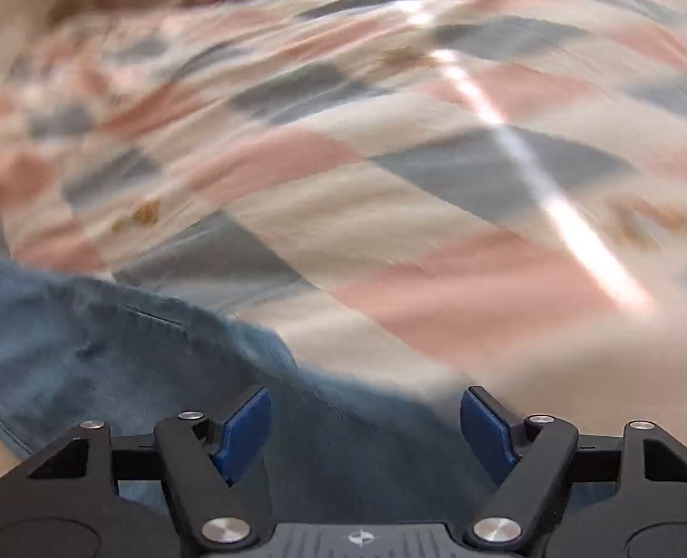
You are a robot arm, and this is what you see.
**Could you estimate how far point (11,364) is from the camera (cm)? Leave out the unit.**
35.6

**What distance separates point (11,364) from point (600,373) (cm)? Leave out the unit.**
47.6

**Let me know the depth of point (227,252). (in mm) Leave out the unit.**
362

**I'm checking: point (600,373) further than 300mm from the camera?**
No

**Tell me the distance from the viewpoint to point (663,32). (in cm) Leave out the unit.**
44.4

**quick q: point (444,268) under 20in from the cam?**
Yes

